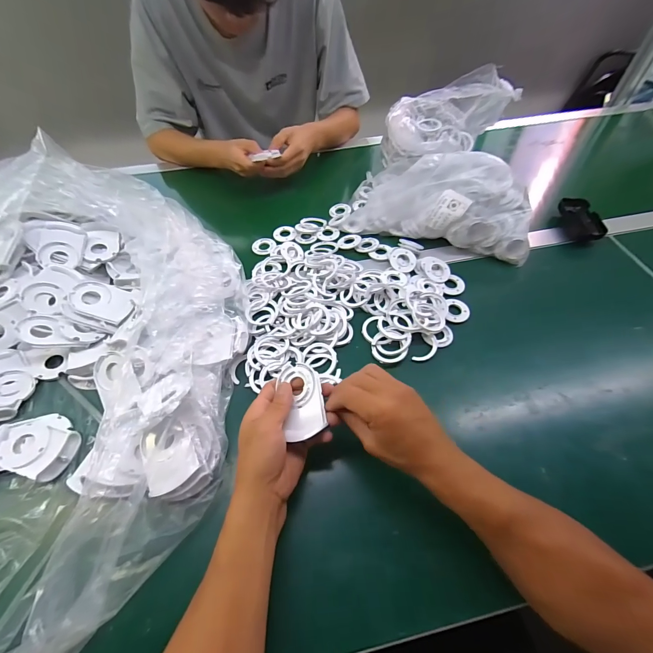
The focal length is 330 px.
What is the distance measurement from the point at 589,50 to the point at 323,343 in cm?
208.6

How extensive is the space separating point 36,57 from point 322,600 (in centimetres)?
207.6

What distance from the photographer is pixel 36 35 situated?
1.28 meters

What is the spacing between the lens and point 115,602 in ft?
1.04

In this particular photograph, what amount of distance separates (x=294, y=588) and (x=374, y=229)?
54.2 centimetres

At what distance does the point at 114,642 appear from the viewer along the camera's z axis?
31.2 centimetres

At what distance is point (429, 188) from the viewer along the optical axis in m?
0.59

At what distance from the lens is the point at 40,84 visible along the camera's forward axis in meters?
1.38

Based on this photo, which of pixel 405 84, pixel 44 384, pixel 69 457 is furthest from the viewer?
pixel 405 84

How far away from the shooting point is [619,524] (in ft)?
1.22

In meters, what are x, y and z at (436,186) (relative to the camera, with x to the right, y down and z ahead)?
(0.196, -0.249, 0.579)

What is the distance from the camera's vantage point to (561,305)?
0.52 m

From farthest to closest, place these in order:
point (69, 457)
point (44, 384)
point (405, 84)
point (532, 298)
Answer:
1. point (405, 84)
2. point (532, 298)
3. point (44, 384)
4. point (69, 457)

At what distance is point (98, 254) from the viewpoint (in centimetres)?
54.5

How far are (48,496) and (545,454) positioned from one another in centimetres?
58.2

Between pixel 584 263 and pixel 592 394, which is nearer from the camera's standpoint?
pixel 592 394

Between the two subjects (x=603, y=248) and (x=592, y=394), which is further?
(x=603, y=248)

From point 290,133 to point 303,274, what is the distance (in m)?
0.31

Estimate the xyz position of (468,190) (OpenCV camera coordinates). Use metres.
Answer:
(0.238, -0.228, 0.545)

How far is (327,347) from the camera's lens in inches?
18.15

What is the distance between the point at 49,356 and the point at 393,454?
49.6 cm

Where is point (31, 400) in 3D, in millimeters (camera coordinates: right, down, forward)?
(-400, 101, 442)

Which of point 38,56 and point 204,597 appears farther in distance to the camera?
point 38,56
